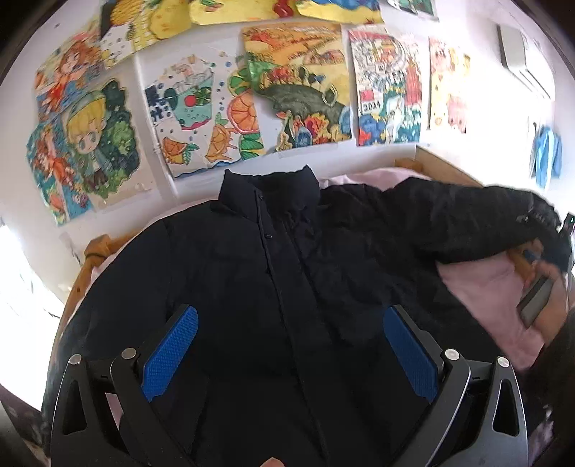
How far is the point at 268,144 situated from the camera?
0.526 m

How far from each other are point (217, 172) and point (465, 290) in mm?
613

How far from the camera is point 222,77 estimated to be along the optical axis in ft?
1.279

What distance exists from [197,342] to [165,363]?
9.12 inches

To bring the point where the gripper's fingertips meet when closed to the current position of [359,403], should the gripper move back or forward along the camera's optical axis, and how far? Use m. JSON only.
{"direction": "forward", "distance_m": 0.045}

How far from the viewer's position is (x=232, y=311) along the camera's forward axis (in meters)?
0.306

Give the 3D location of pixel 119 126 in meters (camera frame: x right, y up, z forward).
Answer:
(-0.429, 0.293, 0.379)

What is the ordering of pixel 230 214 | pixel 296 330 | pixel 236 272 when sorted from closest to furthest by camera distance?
pixel 296 330 < pixel 236 272 < pixel 230 214

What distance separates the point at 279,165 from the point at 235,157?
12.0cm

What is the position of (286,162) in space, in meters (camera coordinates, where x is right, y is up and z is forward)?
(-0.004, 0.214, 0.567)

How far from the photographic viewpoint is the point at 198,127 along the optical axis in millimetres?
447

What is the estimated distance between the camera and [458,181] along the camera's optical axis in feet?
1.431

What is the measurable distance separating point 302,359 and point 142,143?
0.583 meters

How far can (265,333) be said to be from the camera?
0.279 m

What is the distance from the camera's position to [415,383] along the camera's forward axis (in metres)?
0.065

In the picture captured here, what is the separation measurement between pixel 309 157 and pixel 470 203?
1.400 feet

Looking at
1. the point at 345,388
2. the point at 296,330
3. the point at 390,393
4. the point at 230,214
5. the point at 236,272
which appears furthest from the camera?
the point at 230,214

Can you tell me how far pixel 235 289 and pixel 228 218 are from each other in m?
0.154

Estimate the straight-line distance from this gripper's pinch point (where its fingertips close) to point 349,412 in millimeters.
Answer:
157

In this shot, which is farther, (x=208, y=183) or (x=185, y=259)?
(x=208, y=183)

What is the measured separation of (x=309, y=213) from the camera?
0.442 metres

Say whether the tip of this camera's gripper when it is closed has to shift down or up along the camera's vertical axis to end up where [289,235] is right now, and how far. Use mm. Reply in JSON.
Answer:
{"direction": "up", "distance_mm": 46}

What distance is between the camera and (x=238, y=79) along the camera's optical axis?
1.315 ft

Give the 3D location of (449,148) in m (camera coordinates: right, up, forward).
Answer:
(0.622, 0.359, 0.622)

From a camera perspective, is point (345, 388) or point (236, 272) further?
point (236, 272)

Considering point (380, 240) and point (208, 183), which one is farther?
point (208, 183)

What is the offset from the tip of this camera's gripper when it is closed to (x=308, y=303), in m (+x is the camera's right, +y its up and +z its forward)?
(0.029, -0.055, 0.181)
